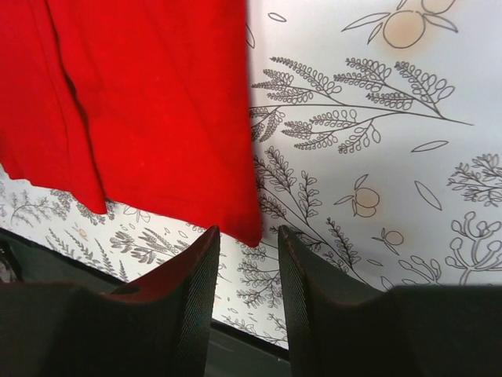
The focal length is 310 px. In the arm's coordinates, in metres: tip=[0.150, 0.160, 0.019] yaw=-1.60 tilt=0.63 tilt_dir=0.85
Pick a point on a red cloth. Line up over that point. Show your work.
Red cloth: pixel (155, 67)
Spot straight below the gripper: (251, 228)
Gap right in the image ≈ -0.050 m
Gap up in the image ≈ 0.072 m
Image right, in the arm's axes = (cos(yaw), sin(yaw)) = (cos(-1.60), sin(-1.60)) = (-0.029, -1.000)
Image up, in the arm's axes = (-sin(yaw), cos(yaw)) = (1.000, -0.029)
Move = gap right × image right + gap up × image up = -0.050 × (-0.029, -1.000) + 0.072 × (1.000, -0.029) = (0.073, 0.048) m
Goal = tip + move = (0.150, 0.160) + (0.073, 0.048) = (0.223, 0.208) m
Distance to move = √(0.073² + 0.048²) = 0.087 m
Lined up to begin with (within 0.02 m)? 0.087 ≥ 0.02, so no
